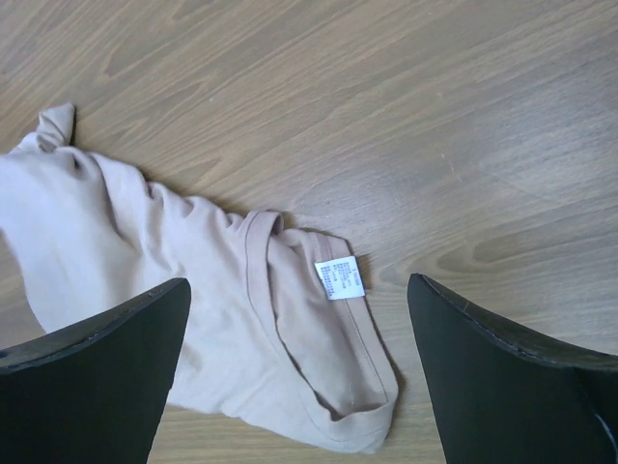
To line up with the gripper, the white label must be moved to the left in this image.
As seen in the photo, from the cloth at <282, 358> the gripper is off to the right.
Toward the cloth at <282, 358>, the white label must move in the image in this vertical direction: down.
